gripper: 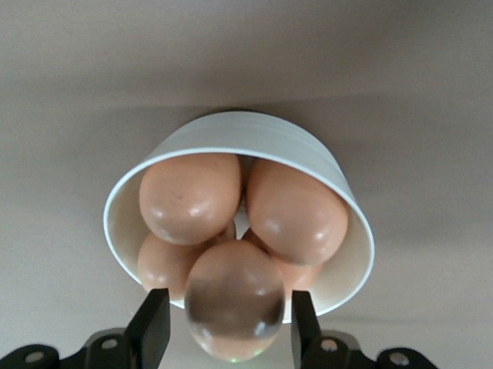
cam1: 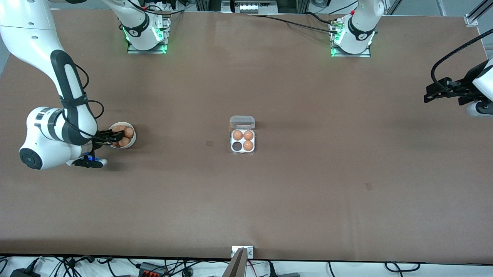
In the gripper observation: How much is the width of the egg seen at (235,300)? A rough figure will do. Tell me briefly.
39 millimetres wide.
